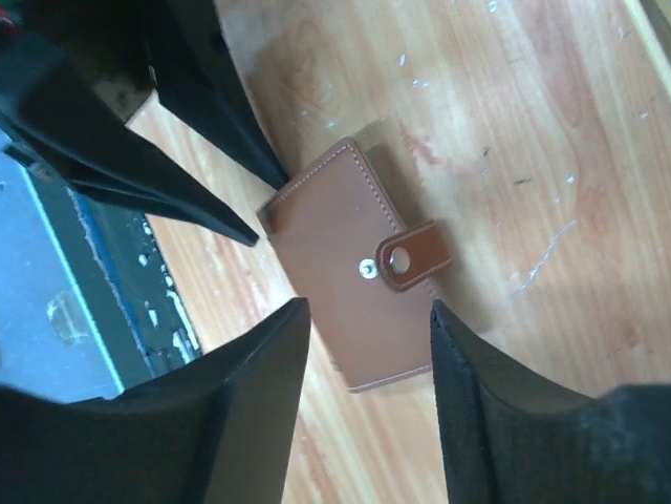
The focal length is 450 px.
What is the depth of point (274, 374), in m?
0.104
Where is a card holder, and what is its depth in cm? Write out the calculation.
Position in the image: (361, 263)
Edges: (314, 161), (425, 370)
Span in the image = sqrt((425 - 314)^2 + (370 - 161)^2) = 237 px
Physical span: about 10.3 cm
Distance from the camera = focal length * physical span / span in the image = 450 * 10.3 / 237 = 19.6 cm
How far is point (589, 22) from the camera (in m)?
0.150
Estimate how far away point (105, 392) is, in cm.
39.4
